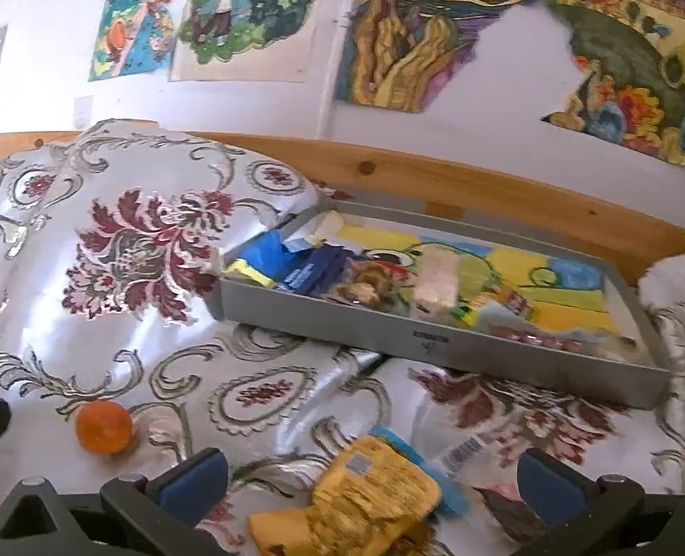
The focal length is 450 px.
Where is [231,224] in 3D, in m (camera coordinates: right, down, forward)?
(-0.108, -0.054, 0.425)

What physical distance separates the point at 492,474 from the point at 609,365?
0.376ft

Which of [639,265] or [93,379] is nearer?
[93,379]

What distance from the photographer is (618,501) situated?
6.6 centimetres

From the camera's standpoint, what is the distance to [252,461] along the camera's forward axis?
233mm

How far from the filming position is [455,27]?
0.549 meters

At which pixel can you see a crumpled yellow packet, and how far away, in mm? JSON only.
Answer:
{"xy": [356, 515], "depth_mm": 207}

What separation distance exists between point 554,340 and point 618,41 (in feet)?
1.617

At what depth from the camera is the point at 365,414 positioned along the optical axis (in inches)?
10.59

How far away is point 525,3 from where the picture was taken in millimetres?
509

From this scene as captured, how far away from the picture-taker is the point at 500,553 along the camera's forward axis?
19.4 centimetres

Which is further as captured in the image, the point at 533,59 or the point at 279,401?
the point at 533,59

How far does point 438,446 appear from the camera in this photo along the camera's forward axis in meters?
0.251

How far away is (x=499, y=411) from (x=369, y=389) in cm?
8.7

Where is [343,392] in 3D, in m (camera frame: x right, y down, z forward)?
(0.000, 0.074, 0.287)

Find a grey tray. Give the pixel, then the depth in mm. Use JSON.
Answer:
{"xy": [428, 344], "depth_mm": 304}

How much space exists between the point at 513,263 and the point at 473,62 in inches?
11.55

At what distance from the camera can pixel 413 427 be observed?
0.872ft
